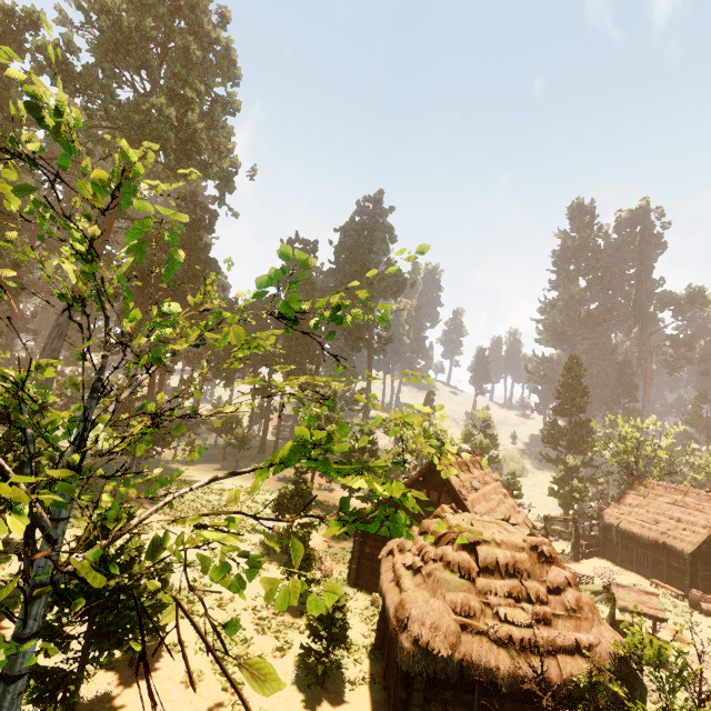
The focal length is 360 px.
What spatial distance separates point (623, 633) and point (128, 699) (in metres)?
23.2

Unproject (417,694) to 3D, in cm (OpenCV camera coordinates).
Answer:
(170, 935, 979)

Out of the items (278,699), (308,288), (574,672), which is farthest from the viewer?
(308,288)

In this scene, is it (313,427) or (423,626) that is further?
(313,427)

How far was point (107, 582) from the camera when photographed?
993 centimetres

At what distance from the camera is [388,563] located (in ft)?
47.7

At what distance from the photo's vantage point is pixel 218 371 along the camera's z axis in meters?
53.3

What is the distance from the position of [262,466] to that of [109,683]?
11.9m

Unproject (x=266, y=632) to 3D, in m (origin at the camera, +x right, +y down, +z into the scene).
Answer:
(-3.89, 12.05, 15.46)

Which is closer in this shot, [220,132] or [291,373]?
[220,132]

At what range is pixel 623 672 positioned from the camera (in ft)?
31.8

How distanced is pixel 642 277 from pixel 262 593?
9330 centimetres

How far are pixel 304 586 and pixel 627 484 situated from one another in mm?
50614

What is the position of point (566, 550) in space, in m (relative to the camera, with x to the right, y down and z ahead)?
(20.23, 18.73, 34.16)

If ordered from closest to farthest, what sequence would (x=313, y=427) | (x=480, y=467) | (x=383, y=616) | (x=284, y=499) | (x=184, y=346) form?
(x=184, y=346) → (x=383, y=616) → (x=284, y=499) → (x=480, y=467) → (x=313, y=427)

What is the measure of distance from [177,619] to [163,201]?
82.0 meters

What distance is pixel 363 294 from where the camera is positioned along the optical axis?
496cm

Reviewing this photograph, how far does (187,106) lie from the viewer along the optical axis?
3266 cm

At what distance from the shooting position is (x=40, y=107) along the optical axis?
523cm

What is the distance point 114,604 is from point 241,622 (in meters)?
8.21

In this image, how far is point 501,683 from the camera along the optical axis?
9.45 meters

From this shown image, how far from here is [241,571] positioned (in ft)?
66.6

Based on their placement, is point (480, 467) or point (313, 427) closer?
point (480, 467)
